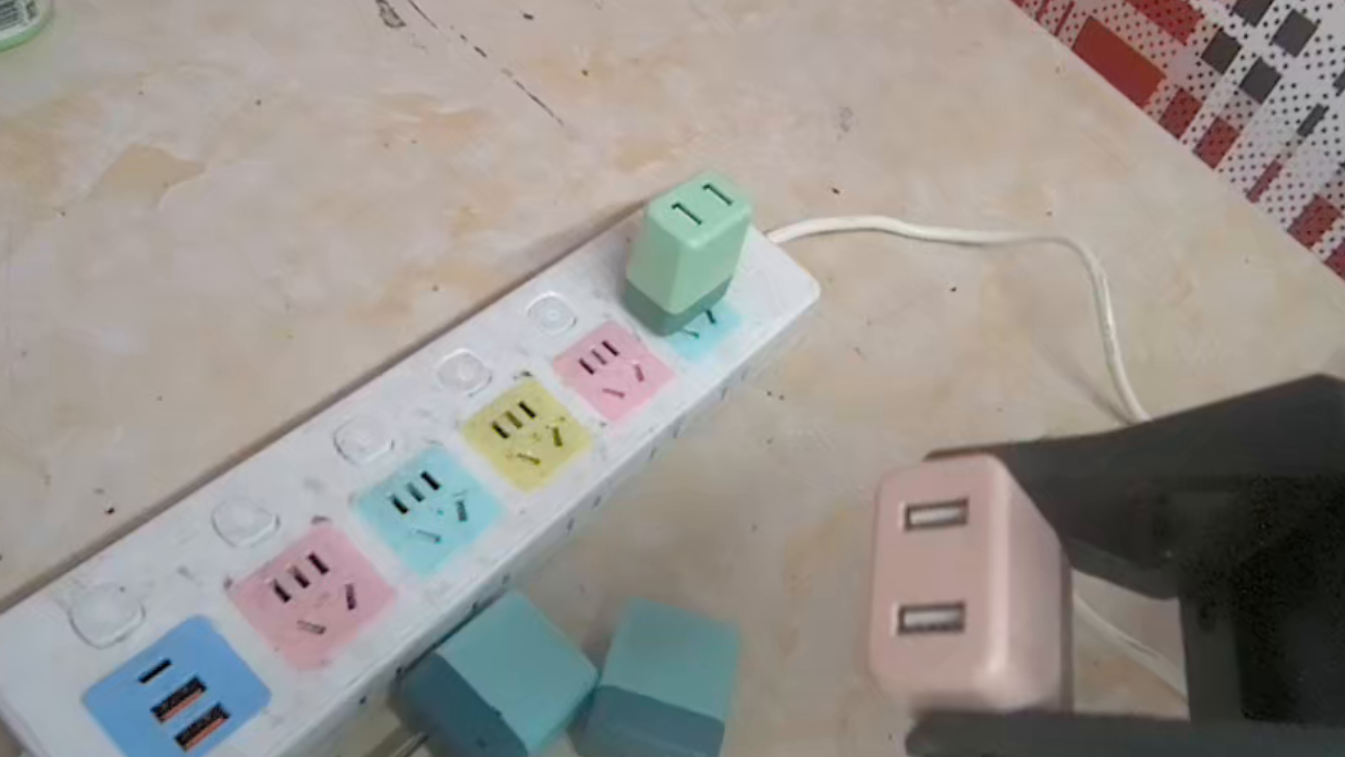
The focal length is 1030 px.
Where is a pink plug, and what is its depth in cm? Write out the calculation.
Location: (966, 549)
Endpoints: (964, 455), (969, 708)
Size in pixels = √((969 − 964)² + (708 − 455)²) = 253 px
Real size ≈ 4.1 cm
Distance from the camera = focal length × real size ÷ size in pixels = 1030 × 4.1 ÷ 253 = 16.7 cm
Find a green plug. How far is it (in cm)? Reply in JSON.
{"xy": [691, 237], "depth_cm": 36.1}
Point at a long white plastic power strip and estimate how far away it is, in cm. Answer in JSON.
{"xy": [211, 646], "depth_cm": 28.6}
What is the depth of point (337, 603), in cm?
30.2
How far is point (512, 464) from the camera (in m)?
0.34
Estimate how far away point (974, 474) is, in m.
0.18
